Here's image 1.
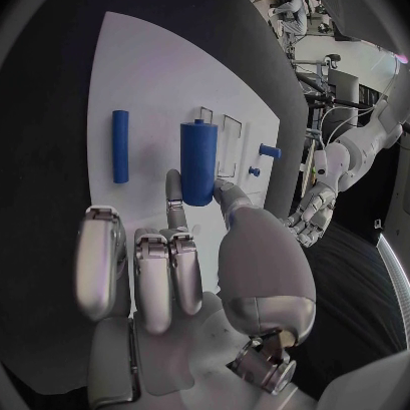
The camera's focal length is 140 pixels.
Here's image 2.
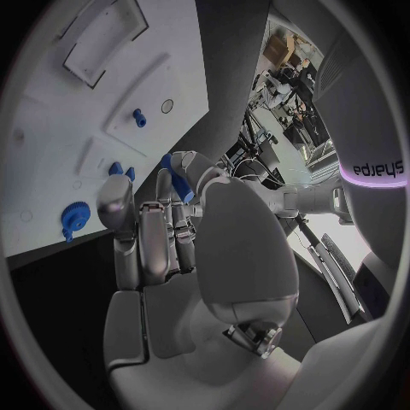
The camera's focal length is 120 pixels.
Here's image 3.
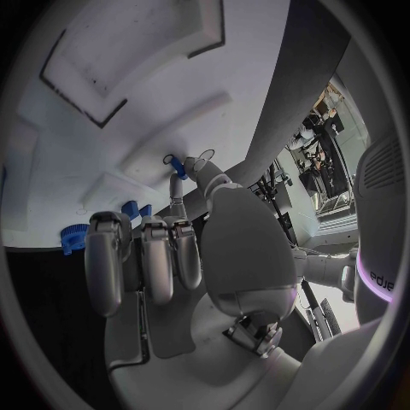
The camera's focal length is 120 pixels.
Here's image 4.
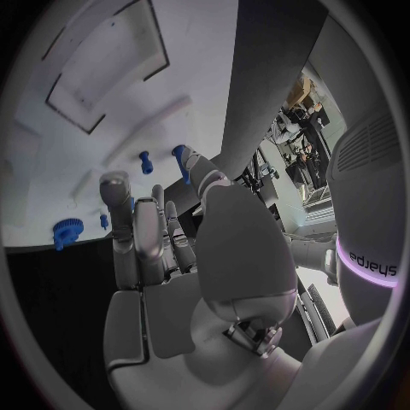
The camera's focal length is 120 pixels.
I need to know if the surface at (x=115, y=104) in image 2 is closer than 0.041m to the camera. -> No
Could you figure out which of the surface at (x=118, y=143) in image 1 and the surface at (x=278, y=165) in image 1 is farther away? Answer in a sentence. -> Between the surface at (x=118, y=143) in image 1 and the surface at (x=278, y=165) in image 1, the one lying at greater depth is the surface at (x=278, y=165) in image 1.
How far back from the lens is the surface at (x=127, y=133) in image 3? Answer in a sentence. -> The picture puts the surface at (x=127, y=133) in image 3 at a depth of 0.067m.
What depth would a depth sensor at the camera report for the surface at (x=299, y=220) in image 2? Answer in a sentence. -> The z-distance from the camera to the surface at (x=299, y=220) in image 2 is 0.545m.
